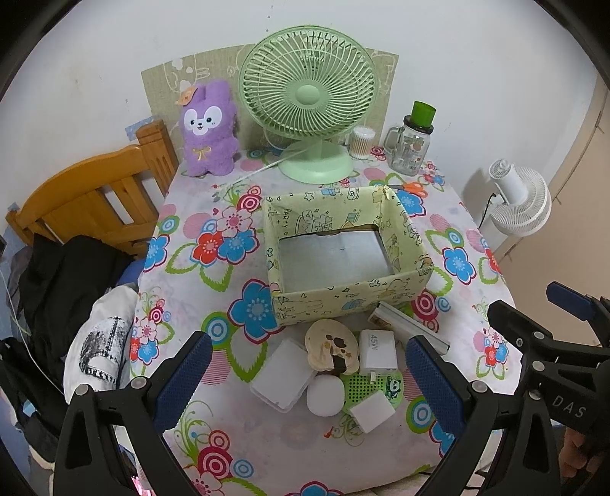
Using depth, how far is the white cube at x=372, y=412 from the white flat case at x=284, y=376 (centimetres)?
11.5 centimetres
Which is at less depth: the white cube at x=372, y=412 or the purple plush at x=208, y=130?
The white cube
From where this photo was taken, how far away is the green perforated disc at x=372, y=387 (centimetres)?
26.7 centimetres
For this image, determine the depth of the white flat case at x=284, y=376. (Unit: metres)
0.257 metres
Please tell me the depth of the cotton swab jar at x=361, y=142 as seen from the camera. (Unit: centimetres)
49.5 centimetres
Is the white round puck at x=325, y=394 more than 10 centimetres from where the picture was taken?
Yes
